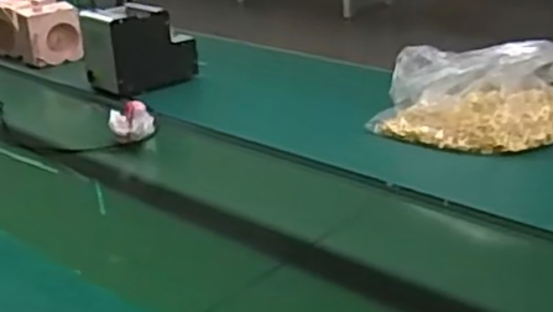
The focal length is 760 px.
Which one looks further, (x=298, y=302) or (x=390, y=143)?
(x=390, y=143)

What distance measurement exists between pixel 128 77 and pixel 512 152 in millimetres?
692

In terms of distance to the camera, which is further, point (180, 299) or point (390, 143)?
point (390, 143)

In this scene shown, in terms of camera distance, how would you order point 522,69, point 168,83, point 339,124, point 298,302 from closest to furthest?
1. point 298,302
2. point 522,69
3. point 339,124
4. point 168,83

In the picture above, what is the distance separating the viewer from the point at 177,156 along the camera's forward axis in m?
1.240

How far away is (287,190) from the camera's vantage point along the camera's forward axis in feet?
3.596

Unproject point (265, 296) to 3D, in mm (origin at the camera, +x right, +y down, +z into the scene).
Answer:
(-12, 151, 818)

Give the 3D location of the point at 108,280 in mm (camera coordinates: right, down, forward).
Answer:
(-189, 140, 857)

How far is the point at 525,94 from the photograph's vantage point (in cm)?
116.0

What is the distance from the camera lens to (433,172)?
112.9cm

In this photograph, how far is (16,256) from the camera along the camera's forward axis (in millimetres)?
903

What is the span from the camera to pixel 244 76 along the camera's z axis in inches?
57.07

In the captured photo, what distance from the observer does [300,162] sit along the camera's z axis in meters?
1.154

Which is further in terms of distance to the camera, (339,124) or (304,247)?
(339,124)

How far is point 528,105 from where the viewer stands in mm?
1144

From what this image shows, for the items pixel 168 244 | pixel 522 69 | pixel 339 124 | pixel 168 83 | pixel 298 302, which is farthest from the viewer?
pixel 168 83

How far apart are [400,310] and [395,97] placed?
476mm

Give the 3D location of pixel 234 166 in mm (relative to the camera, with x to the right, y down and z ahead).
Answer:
(-65, 16, 1178)

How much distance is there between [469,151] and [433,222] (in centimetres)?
19.8

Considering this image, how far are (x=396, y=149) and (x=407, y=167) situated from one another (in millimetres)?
38

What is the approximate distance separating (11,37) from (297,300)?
1130 mm

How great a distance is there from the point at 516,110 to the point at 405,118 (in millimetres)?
163

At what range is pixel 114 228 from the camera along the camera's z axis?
38.11 inches
